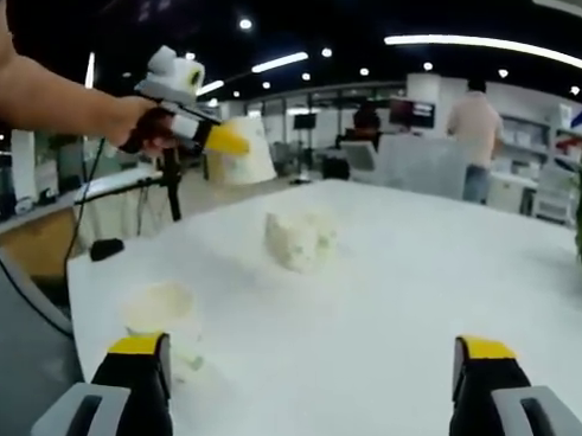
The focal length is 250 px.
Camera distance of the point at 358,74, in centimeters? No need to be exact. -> Its depth is about 507 centimeters.
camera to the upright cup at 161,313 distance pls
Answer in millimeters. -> 199 millimeters from the camera.
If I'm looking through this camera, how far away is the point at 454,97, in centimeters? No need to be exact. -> About 377 centimeters.
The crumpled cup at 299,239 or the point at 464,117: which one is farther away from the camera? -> the point at 464,117
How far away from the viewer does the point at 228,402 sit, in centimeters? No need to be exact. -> Somewhere near 18 centimeters.
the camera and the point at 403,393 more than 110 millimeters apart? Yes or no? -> Yes.
